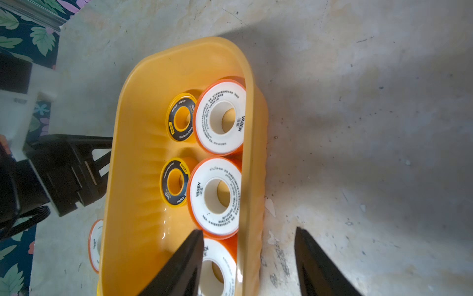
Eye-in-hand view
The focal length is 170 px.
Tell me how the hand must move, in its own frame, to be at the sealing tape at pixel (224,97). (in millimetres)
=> left by 20 millimeters, up by 54 millimeters and forward by 102 millimeters
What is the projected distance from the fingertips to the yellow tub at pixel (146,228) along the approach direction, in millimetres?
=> about 70 millimeters
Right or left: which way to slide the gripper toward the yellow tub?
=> left
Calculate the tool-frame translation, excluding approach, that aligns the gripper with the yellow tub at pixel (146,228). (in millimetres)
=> left by 115 millimeters and down by 83 millimeters
